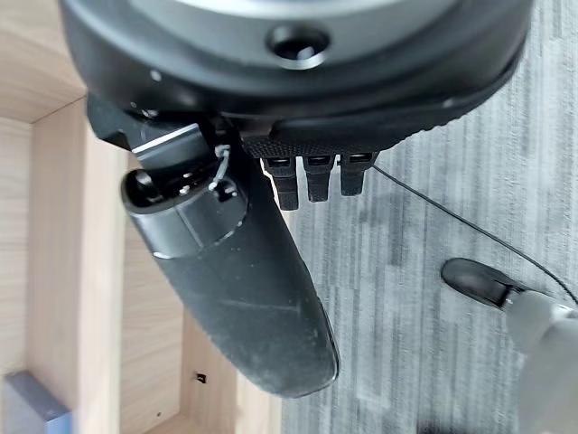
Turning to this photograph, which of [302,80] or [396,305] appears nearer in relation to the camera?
[302,80]

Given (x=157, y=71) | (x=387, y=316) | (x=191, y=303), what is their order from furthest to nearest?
(x=387, y=316) > (x=191, y=303) > (x=157, y=71)

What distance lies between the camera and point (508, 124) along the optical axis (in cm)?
52.5

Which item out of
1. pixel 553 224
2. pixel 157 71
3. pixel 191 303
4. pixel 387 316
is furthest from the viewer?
pixel 387 316

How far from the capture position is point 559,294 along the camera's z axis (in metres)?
0.490

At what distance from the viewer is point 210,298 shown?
0.245 ft

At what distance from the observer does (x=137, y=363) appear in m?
0.666

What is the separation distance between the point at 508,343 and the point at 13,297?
93.9 cm

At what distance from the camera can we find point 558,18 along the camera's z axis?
48.0 cm

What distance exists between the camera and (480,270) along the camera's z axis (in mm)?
537

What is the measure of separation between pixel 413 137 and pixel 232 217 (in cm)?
63.1

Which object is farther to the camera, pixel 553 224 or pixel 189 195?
pixel 553 224

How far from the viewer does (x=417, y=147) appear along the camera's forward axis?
59.5 centimetres

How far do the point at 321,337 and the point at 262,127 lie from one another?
0.242 feet

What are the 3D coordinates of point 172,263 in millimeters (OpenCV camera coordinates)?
(-30, 10, 70)

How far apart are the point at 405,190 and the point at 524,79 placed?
28.3 centimetres

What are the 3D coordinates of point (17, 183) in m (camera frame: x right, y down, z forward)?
(-0.503, -0.077, 0.510)

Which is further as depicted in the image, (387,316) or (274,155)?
(387,316)

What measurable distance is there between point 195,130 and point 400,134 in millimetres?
49

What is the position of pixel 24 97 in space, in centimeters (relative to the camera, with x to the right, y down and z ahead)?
(-37.2, -18.1, 38.6)

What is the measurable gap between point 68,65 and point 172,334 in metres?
0.669

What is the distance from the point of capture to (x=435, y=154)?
57.9 cm

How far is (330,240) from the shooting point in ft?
2.293
